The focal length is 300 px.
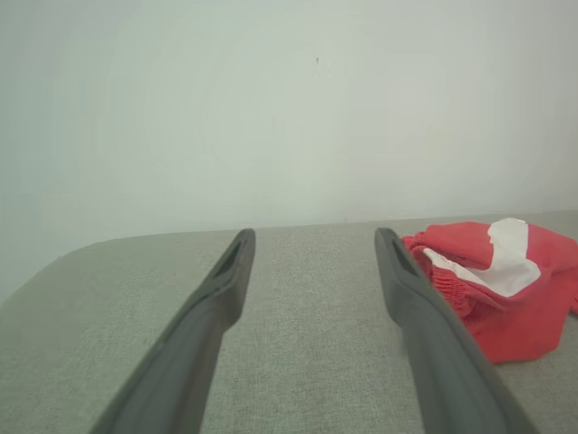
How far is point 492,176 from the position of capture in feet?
2.041

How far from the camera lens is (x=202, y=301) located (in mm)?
79

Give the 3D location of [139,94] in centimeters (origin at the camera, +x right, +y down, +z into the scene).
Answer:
(-26.4, -21.7, 54.3)

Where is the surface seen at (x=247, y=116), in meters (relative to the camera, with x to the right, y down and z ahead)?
(-0.077, -0.187, 0.562)

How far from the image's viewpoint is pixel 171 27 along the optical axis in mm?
504

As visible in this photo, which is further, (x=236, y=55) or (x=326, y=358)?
(x=236, y=55)

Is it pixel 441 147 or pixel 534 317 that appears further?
pixel 441 147

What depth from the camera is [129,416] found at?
51 millimetres

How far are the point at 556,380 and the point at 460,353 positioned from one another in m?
0.251

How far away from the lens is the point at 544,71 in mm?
535

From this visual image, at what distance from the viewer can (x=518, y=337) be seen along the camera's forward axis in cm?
21.2

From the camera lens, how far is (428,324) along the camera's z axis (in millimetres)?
69

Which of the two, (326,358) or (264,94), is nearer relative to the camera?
(326,358)

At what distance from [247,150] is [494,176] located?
54.4cm

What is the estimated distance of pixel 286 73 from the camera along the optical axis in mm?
533

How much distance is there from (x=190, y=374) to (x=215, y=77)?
559mm

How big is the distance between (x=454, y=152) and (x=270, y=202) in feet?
1.331
